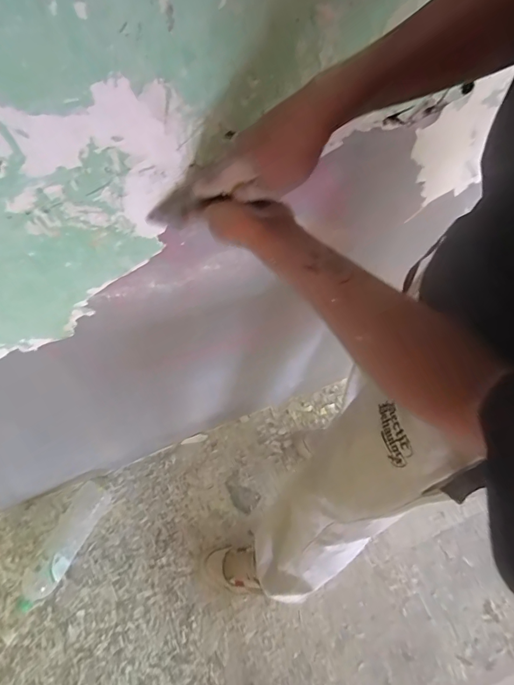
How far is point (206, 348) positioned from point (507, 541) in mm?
645

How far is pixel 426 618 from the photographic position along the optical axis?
1126 millimetres

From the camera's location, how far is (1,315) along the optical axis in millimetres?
512

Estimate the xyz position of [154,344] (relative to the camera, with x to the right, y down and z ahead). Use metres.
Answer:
(-0.187, 0.002, 0.737)

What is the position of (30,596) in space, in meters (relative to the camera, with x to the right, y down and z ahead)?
(-0.580, 0.647, 1.050)

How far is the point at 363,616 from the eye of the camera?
1.113 meters

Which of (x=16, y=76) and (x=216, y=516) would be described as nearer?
(x=16, y=76)

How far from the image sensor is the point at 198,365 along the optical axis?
88.6 cm

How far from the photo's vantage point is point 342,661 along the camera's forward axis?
107.7 centimetres

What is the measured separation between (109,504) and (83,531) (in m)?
0.105

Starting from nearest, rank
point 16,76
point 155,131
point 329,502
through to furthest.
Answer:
1. point 16,76
2. point 155,131
3. point 329,502

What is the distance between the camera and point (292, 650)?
106.2 cm

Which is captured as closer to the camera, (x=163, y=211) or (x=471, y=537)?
(x=163, y=211)

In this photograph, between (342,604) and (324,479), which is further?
(342,604)

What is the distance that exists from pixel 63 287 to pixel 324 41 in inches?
15.91

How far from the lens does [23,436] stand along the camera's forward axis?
83.1 cm

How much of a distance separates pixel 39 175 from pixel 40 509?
1072 millimetres

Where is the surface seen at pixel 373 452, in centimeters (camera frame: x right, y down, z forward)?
(15.5, 14.6, 57.3)

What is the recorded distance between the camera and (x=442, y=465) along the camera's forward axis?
48.3 centimetres

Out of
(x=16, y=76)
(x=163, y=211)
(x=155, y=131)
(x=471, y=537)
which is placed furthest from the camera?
(x=471, y=537)

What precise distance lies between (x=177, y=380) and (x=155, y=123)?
60.3cm

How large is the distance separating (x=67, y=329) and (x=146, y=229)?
0.206m

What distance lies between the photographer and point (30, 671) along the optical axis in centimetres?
100.0
